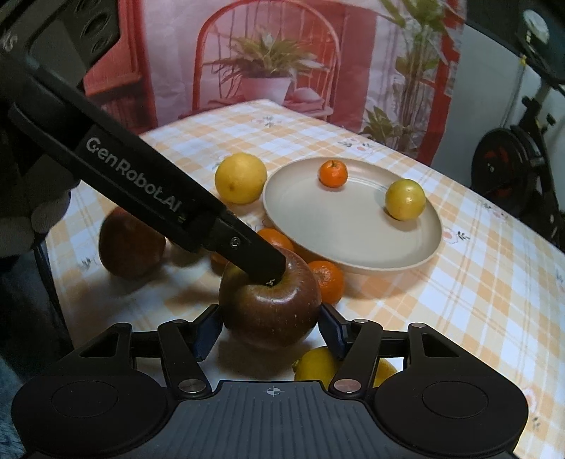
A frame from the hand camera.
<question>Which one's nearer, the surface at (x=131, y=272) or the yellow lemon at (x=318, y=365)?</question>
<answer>the yellow lemon at (x=318, y=365)</answer>
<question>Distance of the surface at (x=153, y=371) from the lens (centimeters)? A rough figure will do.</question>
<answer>15 centimeters</answer>
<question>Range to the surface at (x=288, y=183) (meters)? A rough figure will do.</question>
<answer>0.30 meters</answer>
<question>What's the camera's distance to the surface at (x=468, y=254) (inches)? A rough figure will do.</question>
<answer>10 inches</answer>
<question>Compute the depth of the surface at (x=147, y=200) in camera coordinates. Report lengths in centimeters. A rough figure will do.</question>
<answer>7 centimeters</answer>
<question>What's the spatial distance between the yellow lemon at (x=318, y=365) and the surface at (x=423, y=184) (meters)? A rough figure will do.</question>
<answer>0.36 meters</answer>
